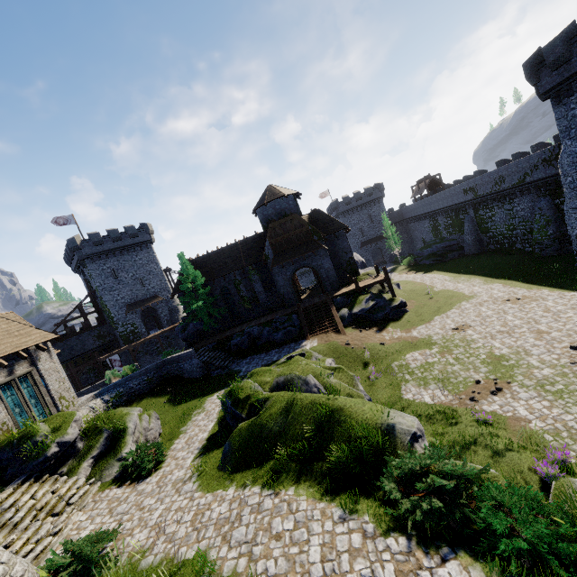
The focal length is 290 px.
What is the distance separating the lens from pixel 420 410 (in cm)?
1388

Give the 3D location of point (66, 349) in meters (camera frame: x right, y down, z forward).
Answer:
(-30.88, 8.46, 40.09)

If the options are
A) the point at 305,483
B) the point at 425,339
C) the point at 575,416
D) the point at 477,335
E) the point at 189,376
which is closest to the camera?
the point at 305,483

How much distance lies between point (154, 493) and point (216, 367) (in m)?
14.9

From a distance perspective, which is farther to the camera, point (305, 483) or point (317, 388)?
point (317, 388)

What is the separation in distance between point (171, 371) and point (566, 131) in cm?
3746

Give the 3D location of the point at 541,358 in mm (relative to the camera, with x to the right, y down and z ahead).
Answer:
(12744, 3521, 14539)

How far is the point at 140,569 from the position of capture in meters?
7.79

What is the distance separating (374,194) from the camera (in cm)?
6275

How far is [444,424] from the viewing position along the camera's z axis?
12445 mm

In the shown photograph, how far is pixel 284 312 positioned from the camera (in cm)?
2969

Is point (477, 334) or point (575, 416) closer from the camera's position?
point (575, 416)

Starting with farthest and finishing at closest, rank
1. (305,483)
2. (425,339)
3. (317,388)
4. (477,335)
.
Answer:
(425,339) > (477,335) > (317,388) > (305,483)

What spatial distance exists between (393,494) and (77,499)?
12390 millimetres

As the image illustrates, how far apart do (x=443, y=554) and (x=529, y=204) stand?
1474 inches

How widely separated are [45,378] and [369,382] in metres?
20.9

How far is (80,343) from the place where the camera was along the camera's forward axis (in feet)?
136

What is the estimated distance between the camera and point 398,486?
766 centimetres

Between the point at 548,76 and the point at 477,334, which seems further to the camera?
the point at 548,76

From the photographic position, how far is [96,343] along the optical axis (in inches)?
1677

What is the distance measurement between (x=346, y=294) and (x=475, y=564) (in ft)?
82.3

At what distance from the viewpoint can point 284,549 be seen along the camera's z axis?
6875 mm

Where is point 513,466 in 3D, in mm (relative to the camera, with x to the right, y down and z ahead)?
(7243, 5733, 9289)
